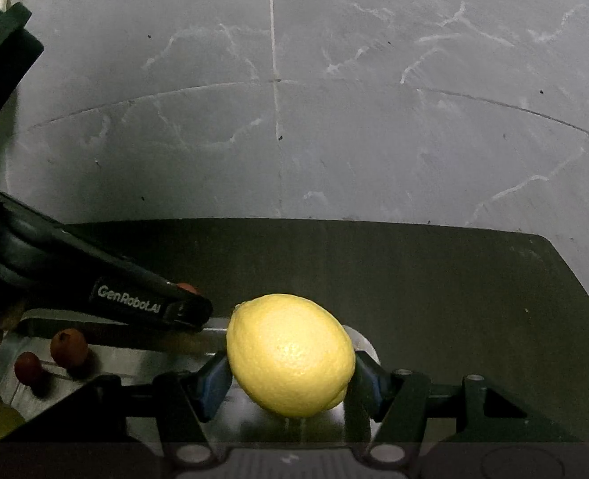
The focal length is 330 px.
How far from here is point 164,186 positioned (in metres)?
0.31

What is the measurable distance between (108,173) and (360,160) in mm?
253

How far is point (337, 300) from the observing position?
0.758 ft

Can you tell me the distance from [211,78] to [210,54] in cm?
2.2

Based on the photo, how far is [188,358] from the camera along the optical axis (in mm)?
189

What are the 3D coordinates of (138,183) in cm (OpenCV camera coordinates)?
(-15.9, -6.1, 31.1)

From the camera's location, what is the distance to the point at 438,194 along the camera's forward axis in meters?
0.29

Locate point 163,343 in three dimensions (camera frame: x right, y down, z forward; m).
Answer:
(-0.086, 0.066, 0.196)

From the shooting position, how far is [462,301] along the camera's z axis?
22.5cm

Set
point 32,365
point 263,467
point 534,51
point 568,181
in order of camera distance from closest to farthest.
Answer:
1. point 263,467
2. point 32,365
3. point 534,51
4. point 568,181

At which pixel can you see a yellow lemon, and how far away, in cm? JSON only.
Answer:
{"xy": [290, 353], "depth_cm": 11.0}

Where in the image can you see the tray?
(12, 369)

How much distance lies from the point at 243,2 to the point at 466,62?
187mm

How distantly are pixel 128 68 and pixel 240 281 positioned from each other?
0.728ft

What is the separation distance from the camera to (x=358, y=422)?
152 millimetres

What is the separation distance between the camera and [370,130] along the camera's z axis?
267mm

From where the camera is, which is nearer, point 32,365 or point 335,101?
point 32,365

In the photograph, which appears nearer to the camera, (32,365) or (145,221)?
(32,365)

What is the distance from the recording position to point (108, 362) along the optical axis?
0.611 ft
